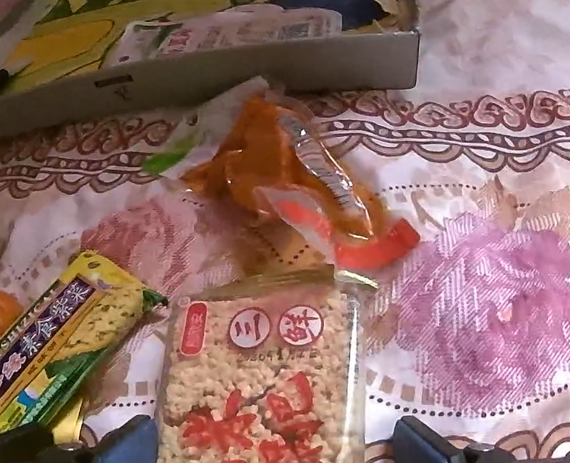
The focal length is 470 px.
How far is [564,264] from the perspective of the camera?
0.556 feet

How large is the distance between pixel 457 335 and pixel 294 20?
23.9cm

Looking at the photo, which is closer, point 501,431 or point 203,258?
point 501,431

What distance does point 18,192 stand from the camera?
0.852ft

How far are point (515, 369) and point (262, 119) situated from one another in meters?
0.151

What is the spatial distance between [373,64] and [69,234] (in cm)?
18.2

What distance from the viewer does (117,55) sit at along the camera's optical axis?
0.996 ft

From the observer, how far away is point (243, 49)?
0.230m

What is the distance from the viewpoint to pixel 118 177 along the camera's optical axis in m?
0.244

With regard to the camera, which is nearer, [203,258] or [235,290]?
[235,290]

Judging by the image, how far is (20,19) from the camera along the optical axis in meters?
0.393

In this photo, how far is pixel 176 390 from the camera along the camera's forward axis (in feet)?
0.503

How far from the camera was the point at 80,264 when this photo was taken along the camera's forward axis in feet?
0.670

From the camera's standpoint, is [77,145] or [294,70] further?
[77,145]

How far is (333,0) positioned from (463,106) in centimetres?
14.4

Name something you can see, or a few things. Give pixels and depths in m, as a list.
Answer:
- orange snack pack (291, 176): 0.194 m

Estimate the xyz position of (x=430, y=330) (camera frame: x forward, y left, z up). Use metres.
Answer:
(0.162, -0.053, -0.035)

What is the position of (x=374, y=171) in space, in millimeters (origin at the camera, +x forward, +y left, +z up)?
(210, -40, 28)
